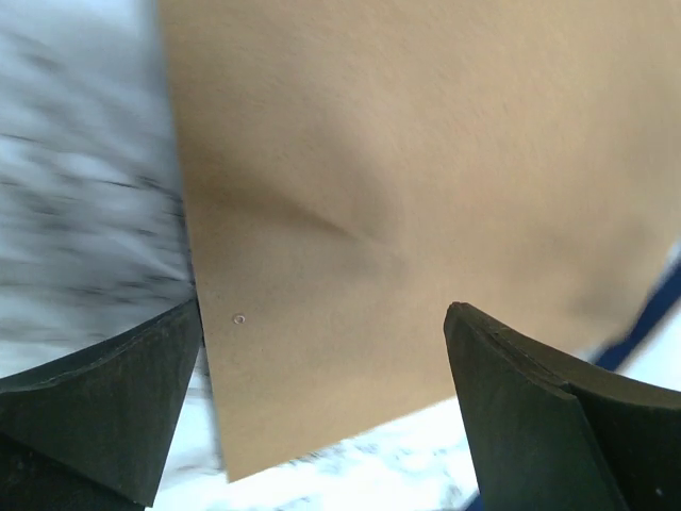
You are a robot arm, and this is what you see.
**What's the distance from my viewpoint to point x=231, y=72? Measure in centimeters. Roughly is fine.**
approximately 12 cm

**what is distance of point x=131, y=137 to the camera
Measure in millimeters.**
approximately 117 mm

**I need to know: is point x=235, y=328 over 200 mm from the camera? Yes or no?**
no

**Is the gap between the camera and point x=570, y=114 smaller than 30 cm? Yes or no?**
yes

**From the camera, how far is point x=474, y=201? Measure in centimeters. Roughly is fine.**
approximately 18 cm

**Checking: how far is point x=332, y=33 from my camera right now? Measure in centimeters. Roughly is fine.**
approximately 12 cm

